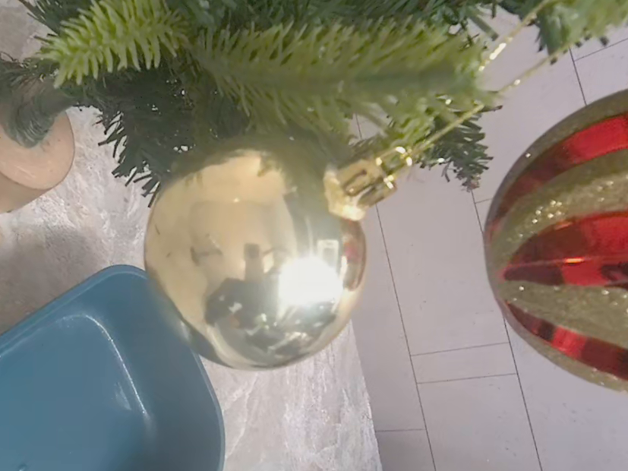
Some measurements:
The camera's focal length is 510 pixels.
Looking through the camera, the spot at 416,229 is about 80.9 centimetres away.
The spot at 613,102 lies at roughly 20.0 centimetres from the camera.
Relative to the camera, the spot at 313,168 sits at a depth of 12.3 centimetres.
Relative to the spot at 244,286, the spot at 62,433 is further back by 18.3 centimetres.
